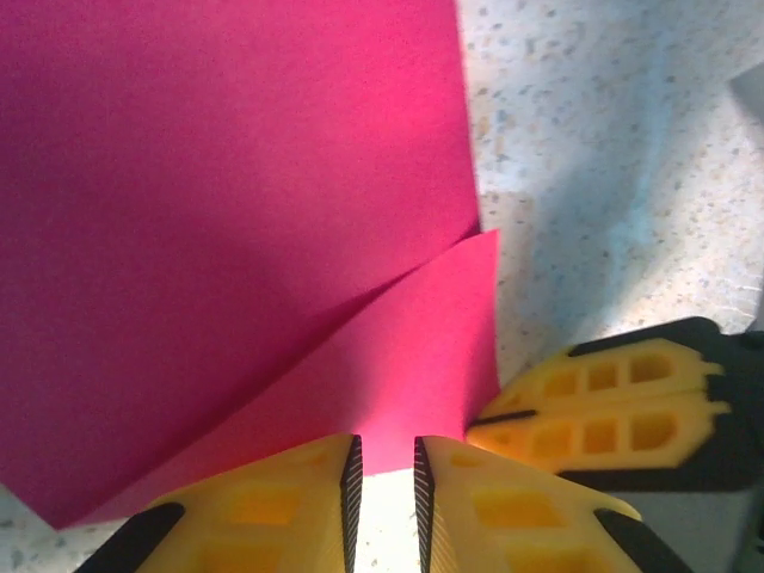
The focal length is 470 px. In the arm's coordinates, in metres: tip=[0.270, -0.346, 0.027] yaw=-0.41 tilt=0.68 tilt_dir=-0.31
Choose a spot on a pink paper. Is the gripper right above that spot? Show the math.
Pink paper: at (407, 370)
Spot straight below the gripper: (348, 420)
Gap right in the picture: about 0.017 m
Gap up in the picture: about 0.006 m
Picture right, in the arm's axes = (cos(yaw), sin(yaw)) = (cos(-0.41), sin(-0.41)) = (0.917, -0.399)
Picture up, in the arm's axes = (-sin(yaw), cos(yaw)) = (0.399, 0.917)
Move = gap right * picture right + gap up * picture up = 0.017 * (0.917, -0.399) + 0.006 * (0.399, 0.917) = (0.018, -0.001) m
Target = tip + move = (0.270, -0.346) + (0.018, -0.001) = (0.288, -0.347) m
Distance to move = sqrt(0.018^2 + (-0.001)^2) = 0.018 m
Lined up (within 0.02 m)? 0.018 < 0.02, so yes
